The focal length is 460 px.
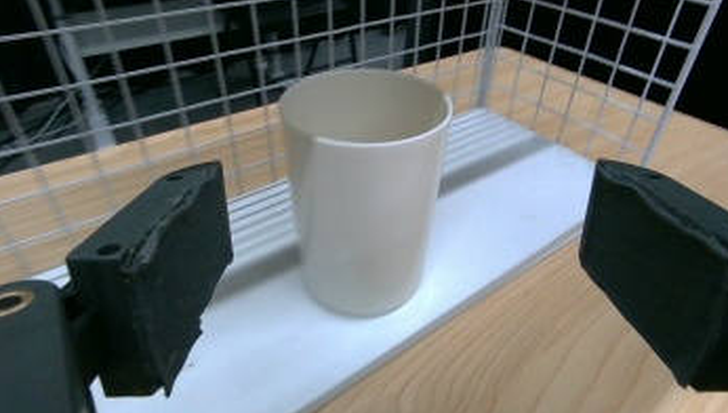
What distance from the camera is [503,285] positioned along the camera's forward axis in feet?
0.906

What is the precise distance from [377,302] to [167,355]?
163 millimetres

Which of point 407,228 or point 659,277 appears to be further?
point 407,228

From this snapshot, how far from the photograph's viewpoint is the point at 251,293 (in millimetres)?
252

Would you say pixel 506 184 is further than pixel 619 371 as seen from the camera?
Yes

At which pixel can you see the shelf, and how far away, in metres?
[278,357], 0.220 metres

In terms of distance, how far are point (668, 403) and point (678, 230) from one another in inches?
7.78

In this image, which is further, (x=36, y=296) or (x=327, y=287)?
(x=327, y=287)

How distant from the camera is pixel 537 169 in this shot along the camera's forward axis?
0.358m

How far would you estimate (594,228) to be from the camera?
0.094m

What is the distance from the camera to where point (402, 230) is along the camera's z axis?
0.206 meters

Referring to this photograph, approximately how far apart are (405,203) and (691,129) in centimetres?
40.7

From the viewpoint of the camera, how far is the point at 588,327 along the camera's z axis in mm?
255

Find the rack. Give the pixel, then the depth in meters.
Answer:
(604,41), 0.723 meters

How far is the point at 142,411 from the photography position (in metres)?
0.199

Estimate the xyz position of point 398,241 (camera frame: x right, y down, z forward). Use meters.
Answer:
(0.016, 0.016, 0.208)

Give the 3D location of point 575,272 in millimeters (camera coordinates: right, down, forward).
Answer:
(136, 42, 288)

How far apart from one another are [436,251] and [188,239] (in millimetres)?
212

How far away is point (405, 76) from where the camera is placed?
0.221 metres
